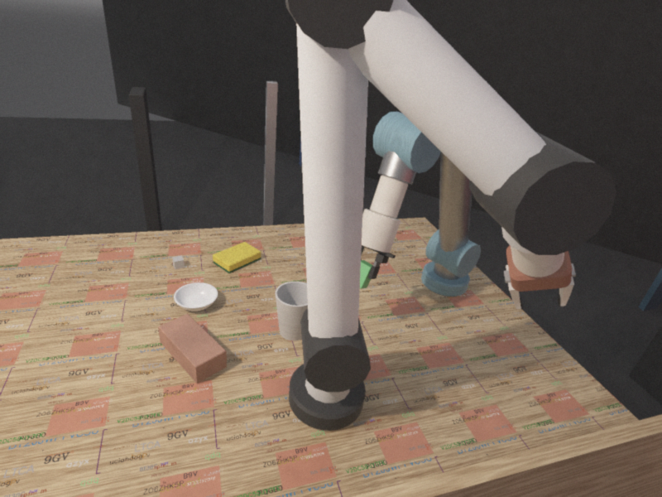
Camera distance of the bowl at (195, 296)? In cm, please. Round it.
roughly 90 centimetres
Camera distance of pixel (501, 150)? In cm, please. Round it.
roughly 39 centimetres
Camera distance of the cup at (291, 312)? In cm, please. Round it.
roughly 77 centimetres
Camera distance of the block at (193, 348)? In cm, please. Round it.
roughly 72 centimetres
